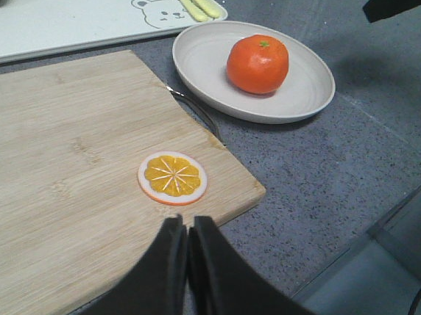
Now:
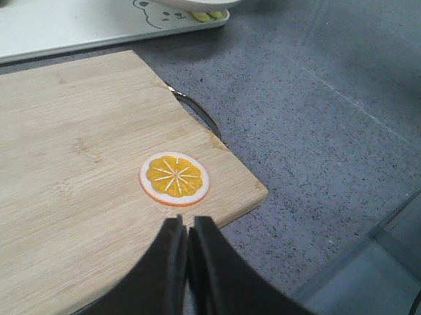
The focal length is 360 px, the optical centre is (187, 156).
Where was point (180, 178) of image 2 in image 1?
[178, 178]
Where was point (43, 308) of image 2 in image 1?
[42, 307]
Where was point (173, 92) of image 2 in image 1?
[171, 91]
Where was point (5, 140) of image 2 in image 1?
[3, 140]
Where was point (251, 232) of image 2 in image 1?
[249, 231]
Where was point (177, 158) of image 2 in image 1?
[175, 158]
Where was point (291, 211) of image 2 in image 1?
[289, 210]
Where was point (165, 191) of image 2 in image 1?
[163, 190]
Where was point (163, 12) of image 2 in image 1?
[162, 12]
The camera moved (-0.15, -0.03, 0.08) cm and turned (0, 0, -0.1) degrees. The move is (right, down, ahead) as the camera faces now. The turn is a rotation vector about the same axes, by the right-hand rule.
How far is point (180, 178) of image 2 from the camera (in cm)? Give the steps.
In image 1: (178, 178)
Lens distortion: small
Corrected for the turn = (178, 178) rotated by (0, 0, 0.1) degrees = (178, 178)
Shift in x = 178 - 180 = -2 px, too small to triangulate
Depth ≈ 30.2 cm
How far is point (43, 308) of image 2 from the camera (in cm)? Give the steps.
In image 1: (42, 307)
Lens distortion: small
Corrected for the turn = (42, 307) rotated by (0, 0, 0.1) degrees = (42, 307)
Shift in x = 42 - 43 = -1 px, too small to triangulate
Depth ≈ 22.1 cm
